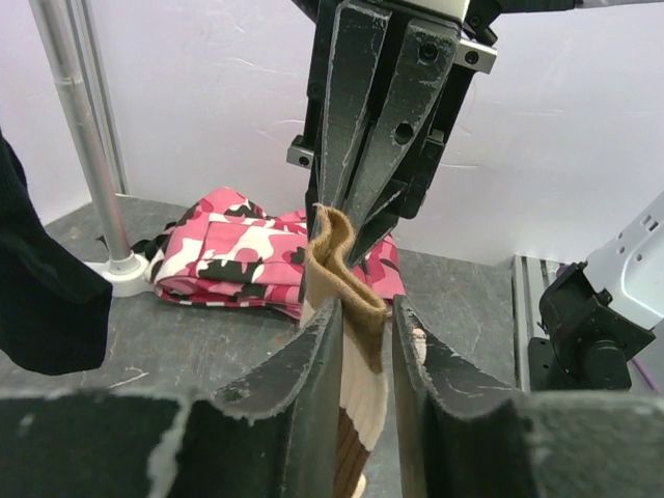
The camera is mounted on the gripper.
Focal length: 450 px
> Where's the dark sock seen at (x=16, y=272) relative to the claw, left or right?
left
> What distance along the pointing axis separates the jaws from the pink camouflage cloth seen at (x=227, y=254)?
about 26.1 centimetres
> Still short of the dark sock seen at (x=16, y=272) after the jaws advance 10 centimetres straight ahead? Reply YES or NO.
NO
> tool tip to the metal pole seen at (x=77, y=119), distance please
about 43.4 centimetres
> Exercise: find the lateral displacement from the fingertips to the pink camouflage cloth seen at (x=227, y=254).
17.2 centimetres left
